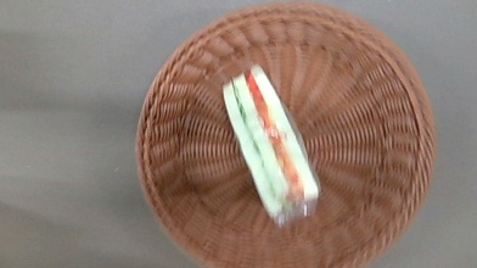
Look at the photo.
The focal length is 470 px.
Before I do anything, I need to know how wide the round reddish-brown basket is. Use a full sentence.
=> The round reddish-brown basket is approximately 293 millimetres in width.
